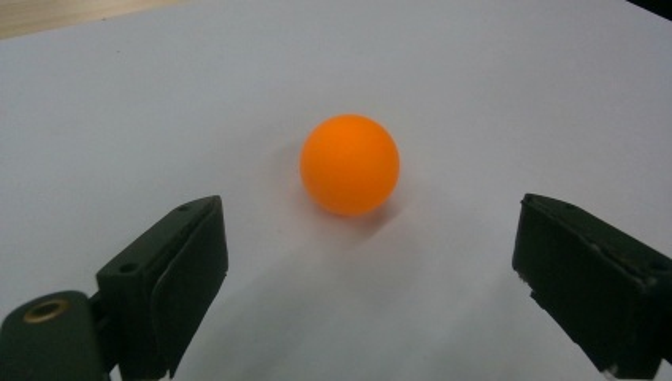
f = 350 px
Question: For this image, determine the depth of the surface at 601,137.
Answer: Somewhere near 19.9 cm.

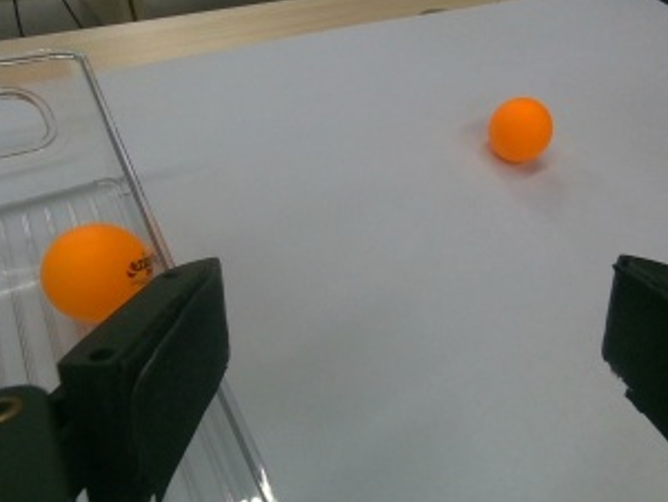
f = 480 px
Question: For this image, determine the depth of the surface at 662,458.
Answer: Somewhere near 19.4 cm.

